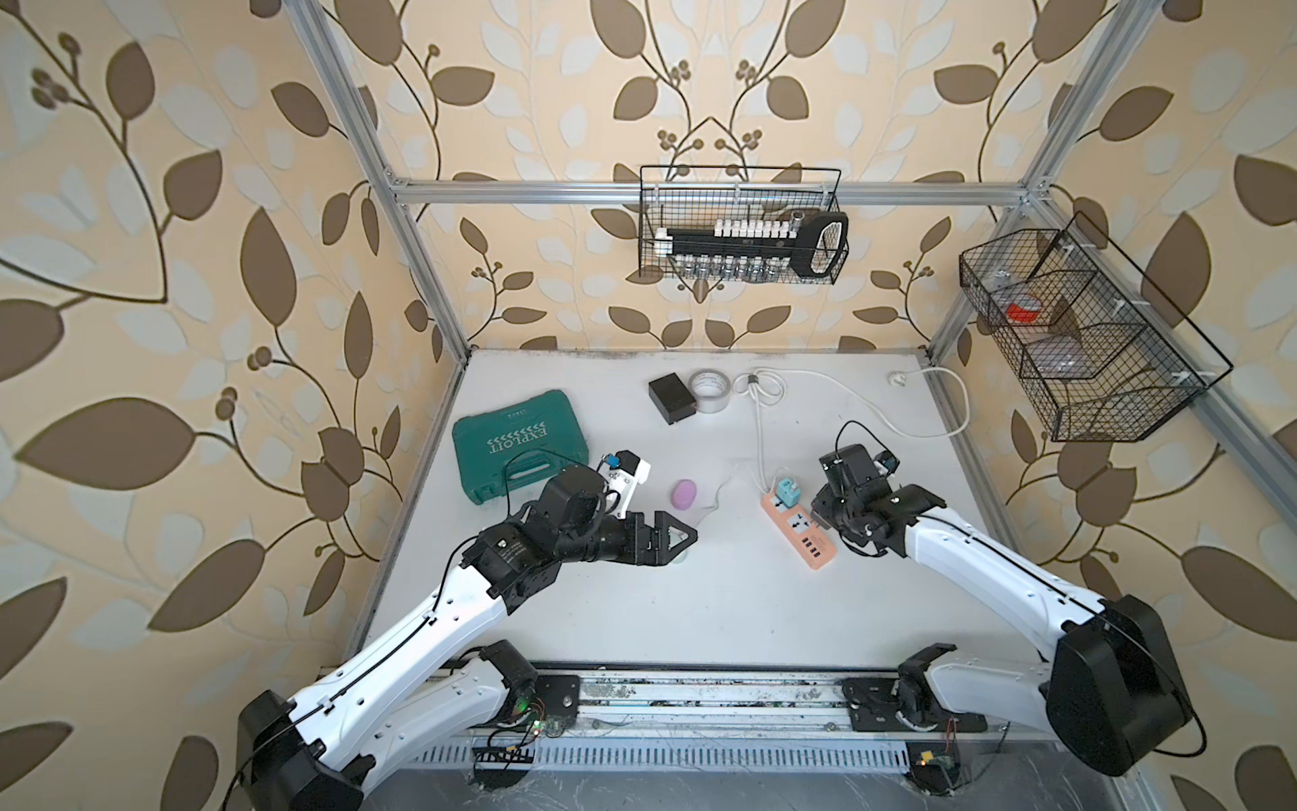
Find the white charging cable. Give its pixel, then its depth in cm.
(742, 476), 99.8 cm
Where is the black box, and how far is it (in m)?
(676, 402), 1.079 m
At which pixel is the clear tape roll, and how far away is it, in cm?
(711, 388), 114.8 cm
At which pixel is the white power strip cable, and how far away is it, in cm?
(896, 379), 114.5 cm
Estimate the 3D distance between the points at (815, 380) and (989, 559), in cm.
69.0
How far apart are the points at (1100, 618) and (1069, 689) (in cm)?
6.7
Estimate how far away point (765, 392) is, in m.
1.112
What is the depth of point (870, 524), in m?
0.613
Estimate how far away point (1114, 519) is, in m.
0.765
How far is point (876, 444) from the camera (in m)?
0.749
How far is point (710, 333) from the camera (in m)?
1.223
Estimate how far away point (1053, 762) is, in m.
0.704
